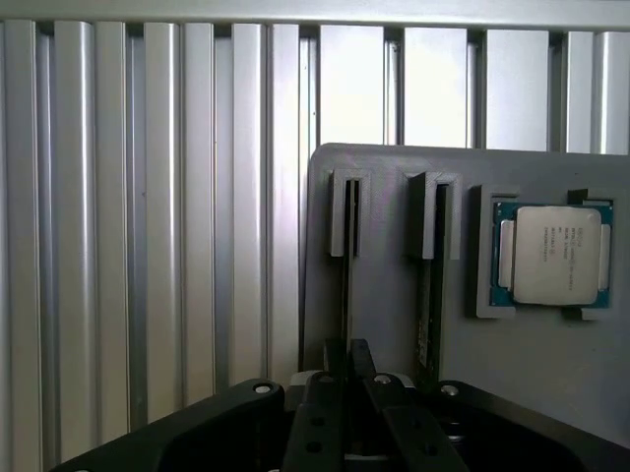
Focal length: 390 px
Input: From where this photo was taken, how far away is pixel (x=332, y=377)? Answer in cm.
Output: Close to 11.3 centimetres.
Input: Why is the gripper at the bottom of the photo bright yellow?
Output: The gripper isn't yellow; it is black.
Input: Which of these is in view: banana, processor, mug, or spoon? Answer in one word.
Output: Processor
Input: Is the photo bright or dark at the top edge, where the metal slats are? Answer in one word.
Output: Bright
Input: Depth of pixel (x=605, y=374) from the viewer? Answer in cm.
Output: Maybe 17.9 centimetres.
